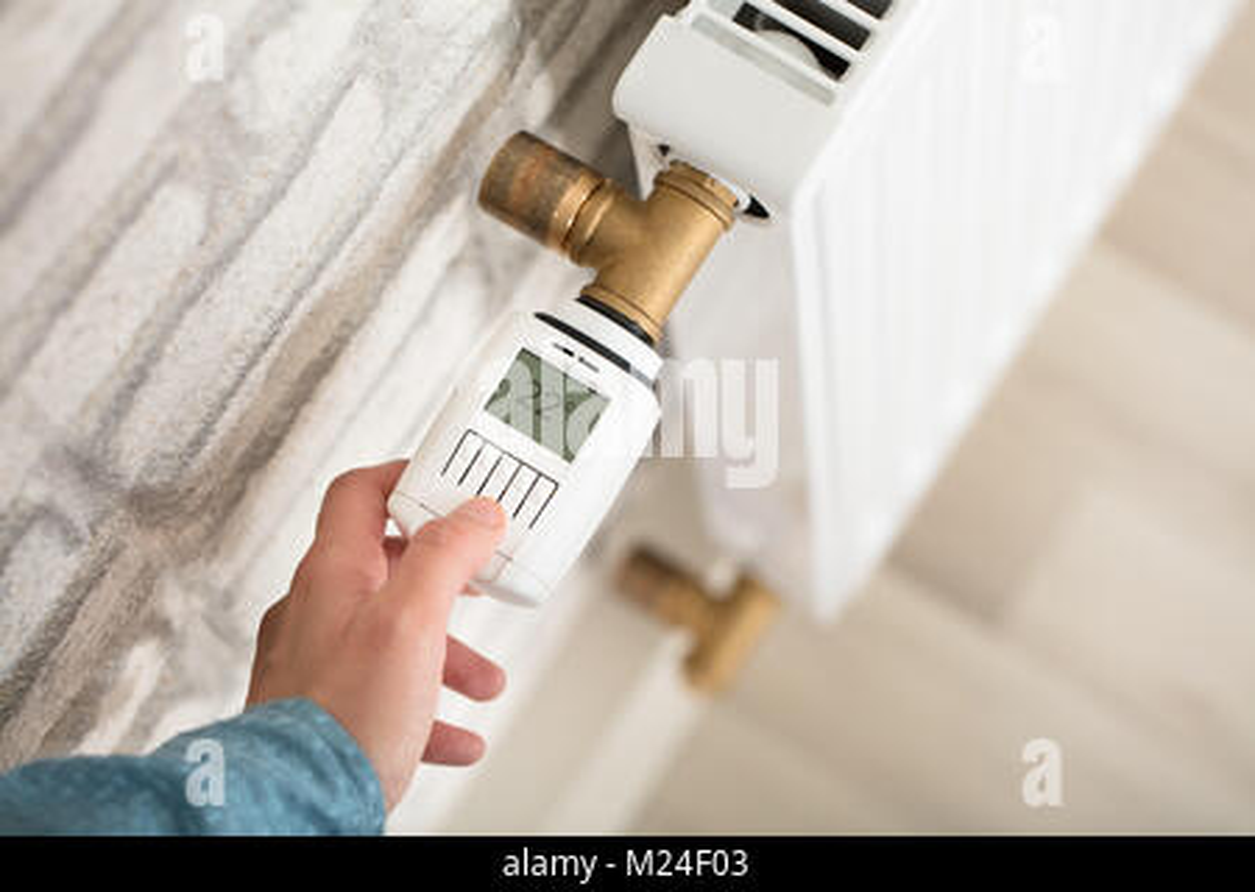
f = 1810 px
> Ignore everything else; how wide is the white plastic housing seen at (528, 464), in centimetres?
roughly 5.5 centimetres
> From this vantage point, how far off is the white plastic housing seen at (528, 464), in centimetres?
51.9 centimetres or so.
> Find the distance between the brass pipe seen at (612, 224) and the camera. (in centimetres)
Approximately 55.2 centimetres.
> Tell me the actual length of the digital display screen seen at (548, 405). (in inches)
I'd say 1.2 inches.
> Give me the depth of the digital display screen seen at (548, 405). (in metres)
I'd say 0.520 metres.
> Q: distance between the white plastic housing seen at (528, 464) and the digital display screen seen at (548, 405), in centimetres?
Approximately 1.8 centimetres.
